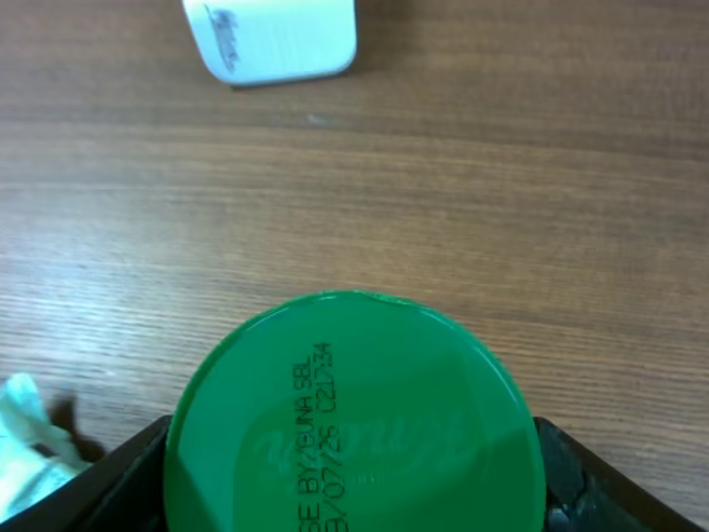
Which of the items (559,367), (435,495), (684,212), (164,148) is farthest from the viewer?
(164,148)

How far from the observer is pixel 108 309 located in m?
0.239

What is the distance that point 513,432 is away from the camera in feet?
0.244

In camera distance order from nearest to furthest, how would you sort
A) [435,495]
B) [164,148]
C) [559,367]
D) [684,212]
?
1. [435,495]
2. [559,367]
3. [684,212]
4. [164,148]

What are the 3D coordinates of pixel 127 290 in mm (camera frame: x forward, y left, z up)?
(243, 115, -12)

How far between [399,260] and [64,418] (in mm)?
173

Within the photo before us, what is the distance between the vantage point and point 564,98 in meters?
0.273

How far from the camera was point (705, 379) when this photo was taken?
20.7 cm

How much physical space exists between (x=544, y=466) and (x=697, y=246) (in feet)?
0.695

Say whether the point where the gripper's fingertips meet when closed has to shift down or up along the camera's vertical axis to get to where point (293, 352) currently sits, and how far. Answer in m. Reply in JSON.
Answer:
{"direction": "up", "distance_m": 0.021}

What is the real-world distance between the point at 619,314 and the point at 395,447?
190 mm

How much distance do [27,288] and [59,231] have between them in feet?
0.113

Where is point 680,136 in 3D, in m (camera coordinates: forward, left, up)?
(0.258, -0.177, 0.070)

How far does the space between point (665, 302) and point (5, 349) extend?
31.9 centimetres

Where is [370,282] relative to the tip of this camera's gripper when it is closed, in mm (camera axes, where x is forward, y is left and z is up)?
(140, -8, 26)

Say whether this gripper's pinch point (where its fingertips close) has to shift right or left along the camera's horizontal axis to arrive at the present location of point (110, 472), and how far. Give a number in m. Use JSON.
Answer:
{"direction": "left", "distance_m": 0.036}

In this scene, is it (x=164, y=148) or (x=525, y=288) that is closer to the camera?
(x=525, y=288)

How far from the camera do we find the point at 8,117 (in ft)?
0.973

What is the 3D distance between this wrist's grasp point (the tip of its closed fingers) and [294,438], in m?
0.027

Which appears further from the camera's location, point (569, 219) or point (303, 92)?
point (303, 92)

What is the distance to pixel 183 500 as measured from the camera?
0.228ft

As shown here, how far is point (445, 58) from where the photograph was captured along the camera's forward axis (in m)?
0.291

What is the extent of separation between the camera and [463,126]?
0.270 metres

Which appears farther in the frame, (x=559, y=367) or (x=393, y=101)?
(x=393, y=101)

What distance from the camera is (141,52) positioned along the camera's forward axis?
311mm

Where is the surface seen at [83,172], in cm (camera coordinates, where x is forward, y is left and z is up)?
(27.5, 15.6, 5.4)

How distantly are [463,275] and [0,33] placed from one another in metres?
0.354
